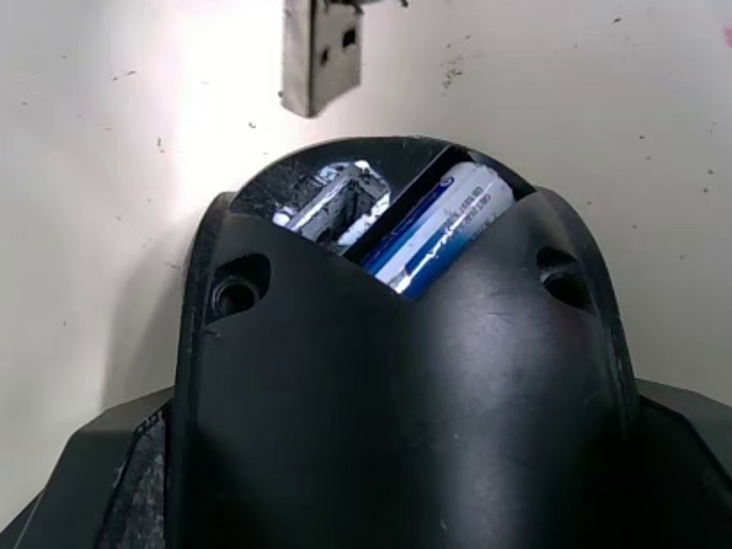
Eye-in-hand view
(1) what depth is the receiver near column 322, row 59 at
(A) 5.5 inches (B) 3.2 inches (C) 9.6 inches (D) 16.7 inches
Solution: (B)
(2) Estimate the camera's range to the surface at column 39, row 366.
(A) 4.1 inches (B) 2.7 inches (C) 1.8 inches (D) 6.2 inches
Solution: (A)
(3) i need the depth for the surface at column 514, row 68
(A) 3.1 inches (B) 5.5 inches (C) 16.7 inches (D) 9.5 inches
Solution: (B)
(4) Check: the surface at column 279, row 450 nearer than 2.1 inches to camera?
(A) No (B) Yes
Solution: (A)
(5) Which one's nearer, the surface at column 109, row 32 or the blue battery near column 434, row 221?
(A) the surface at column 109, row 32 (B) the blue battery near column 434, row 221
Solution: (B)
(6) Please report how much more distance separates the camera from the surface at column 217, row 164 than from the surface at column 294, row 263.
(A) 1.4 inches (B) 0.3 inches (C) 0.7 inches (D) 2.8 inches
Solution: (A)
